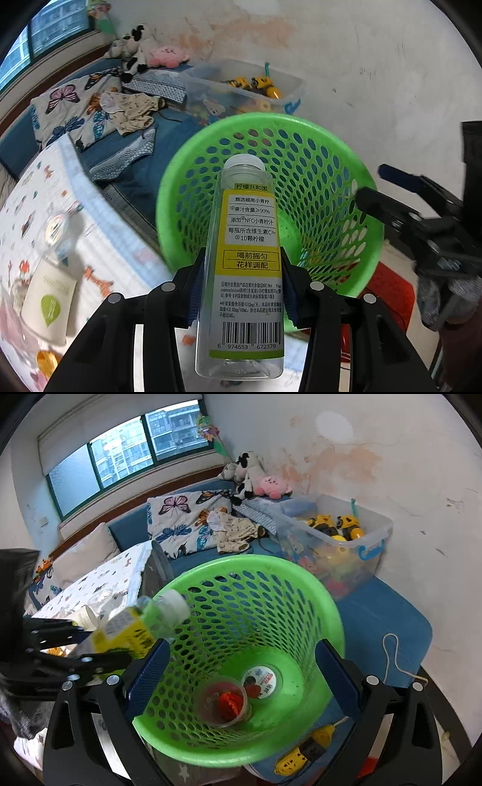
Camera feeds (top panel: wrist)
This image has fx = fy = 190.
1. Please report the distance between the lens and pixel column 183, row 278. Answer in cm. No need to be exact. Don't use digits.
Nine centimetres.
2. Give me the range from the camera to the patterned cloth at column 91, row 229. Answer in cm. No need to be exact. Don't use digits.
Eighteen centimetres.
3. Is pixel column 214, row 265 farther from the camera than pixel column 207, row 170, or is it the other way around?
Pixel column 207, row 170.
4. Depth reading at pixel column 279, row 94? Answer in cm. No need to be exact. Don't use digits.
Sixty-two centimetres.
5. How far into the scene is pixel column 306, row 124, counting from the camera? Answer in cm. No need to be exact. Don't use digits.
Twenty-four centimetres.
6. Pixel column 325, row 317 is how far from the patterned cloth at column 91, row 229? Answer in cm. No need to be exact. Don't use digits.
Twenty-five centimetres.
